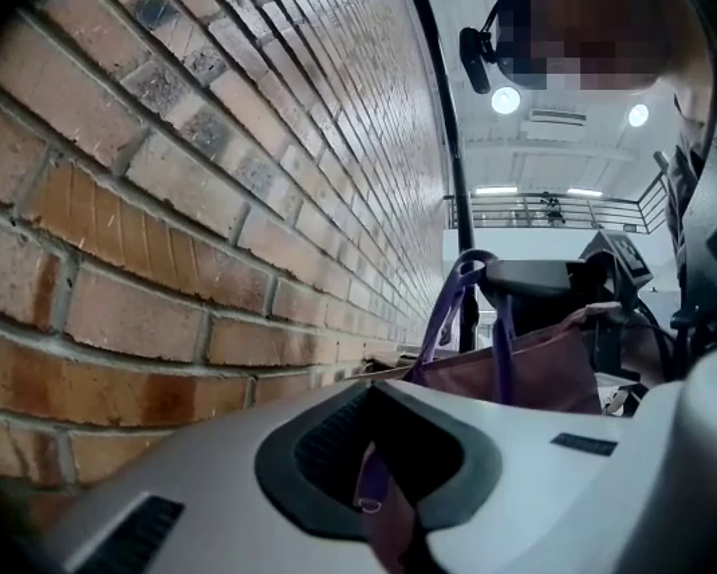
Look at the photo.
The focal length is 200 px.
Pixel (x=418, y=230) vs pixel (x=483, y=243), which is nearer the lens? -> pixel (x=418, y=230)
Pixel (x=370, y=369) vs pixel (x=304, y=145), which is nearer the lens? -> pixel (x=304, y=145)
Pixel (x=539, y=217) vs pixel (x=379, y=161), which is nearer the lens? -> pixel (x=379, y=161)
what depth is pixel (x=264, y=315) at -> 9.3 inches
